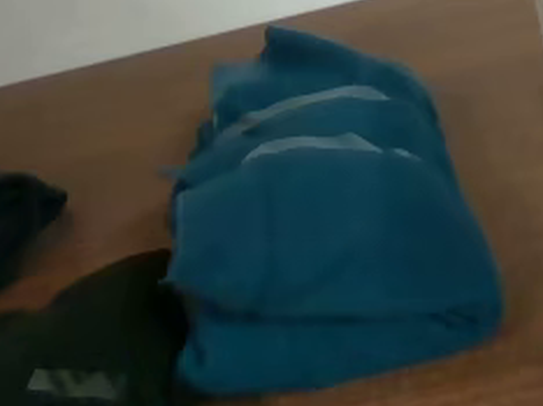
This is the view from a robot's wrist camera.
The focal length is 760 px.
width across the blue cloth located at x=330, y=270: 11.4 cm.
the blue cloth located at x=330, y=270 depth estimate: 27.6 cm.
